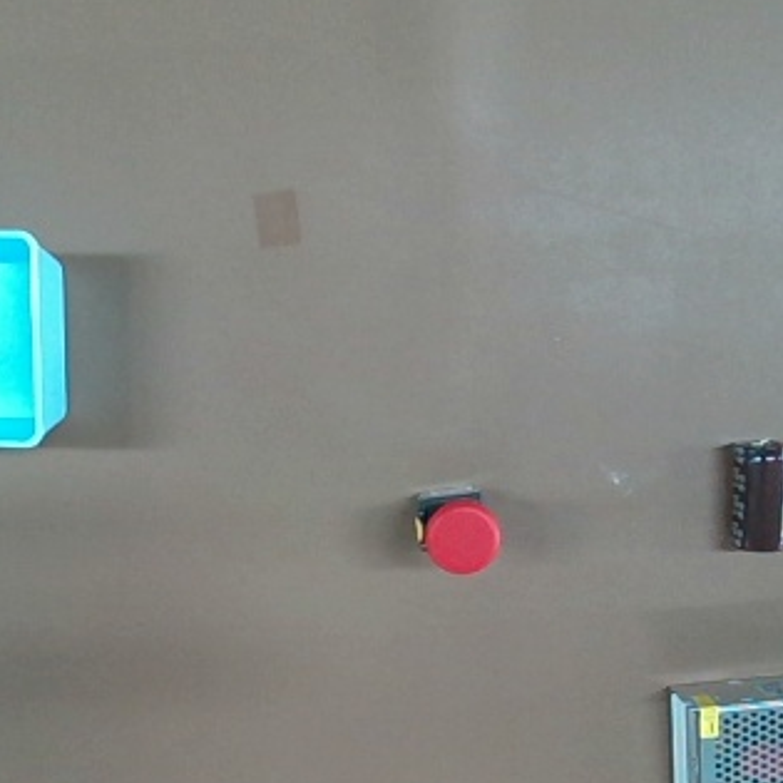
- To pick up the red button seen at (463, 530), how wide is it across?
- 3.8 cm
